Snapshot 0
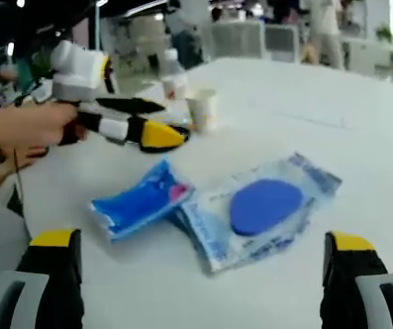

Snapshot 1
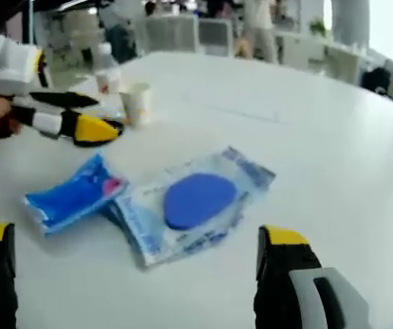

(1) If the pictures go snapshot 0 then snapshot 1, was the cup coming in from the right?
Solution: yes
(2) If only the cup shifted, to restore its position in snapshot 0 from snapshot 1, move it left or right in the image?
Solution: right
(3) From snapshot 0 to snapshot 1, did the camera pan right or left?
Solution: right
